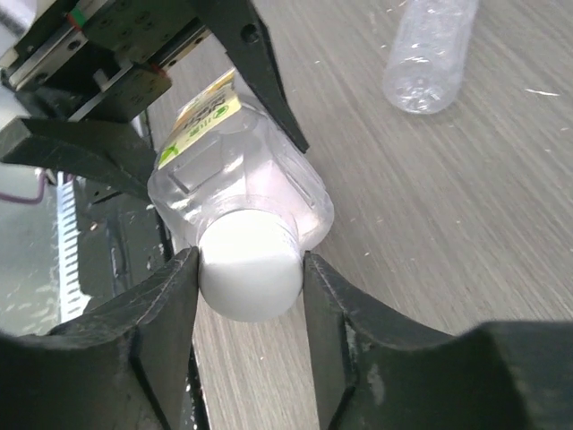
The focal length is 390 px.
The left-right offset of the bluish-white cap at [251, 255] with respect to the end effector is 1 millimetre to the right.
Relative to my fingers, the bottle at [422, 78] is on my right.
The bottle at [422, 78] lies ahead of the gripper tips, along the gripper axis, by 215 millimetres.
